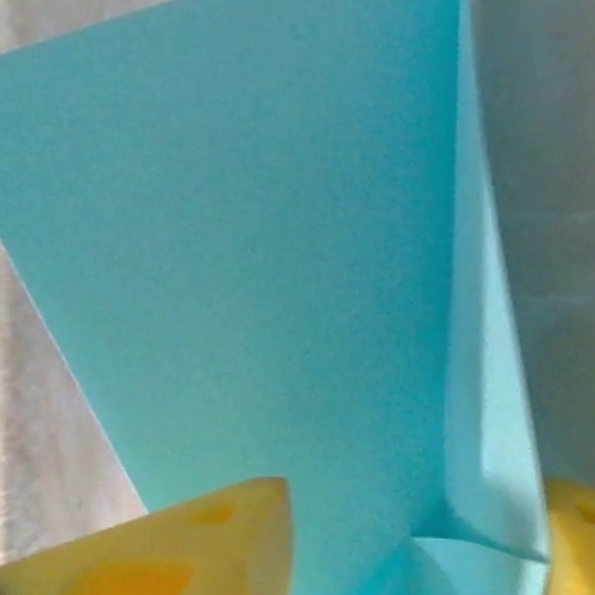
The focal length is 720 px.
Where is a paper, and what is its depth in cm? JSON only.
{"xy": [231, 177], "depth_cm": 10.7}
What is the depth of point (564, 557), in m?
0.076
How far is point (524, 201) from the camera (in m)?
0.115
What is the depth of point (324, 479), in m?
0.117
